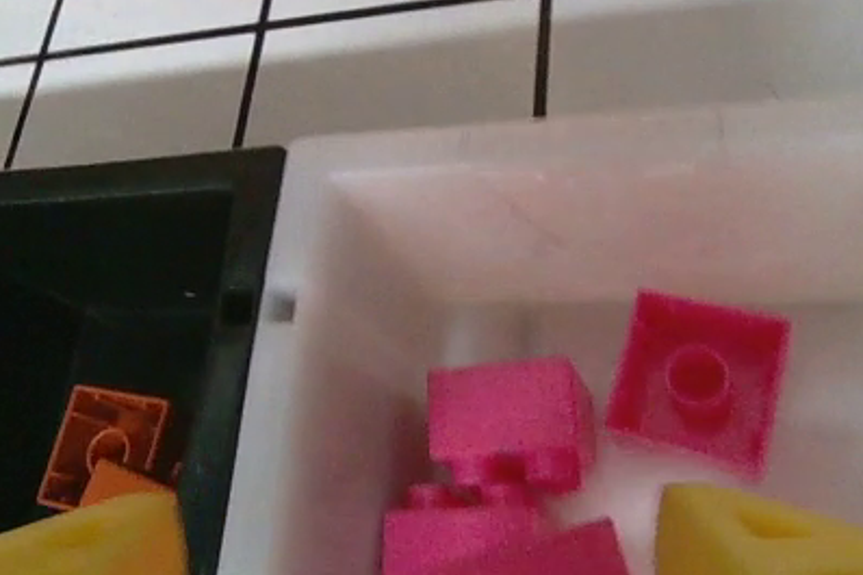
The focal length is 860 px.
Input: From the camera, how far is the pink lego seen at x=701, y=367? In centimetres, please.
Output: The pink lego seen at x=701, y=367 sits about 18 centimetres away.
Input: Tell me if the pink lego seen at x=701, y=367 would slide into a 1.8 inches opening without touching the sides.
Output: Yes.
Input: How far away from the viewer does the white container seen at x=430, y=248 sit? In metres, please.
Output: The camera is 0.18 metres from the white container seen at x=430, y=248.
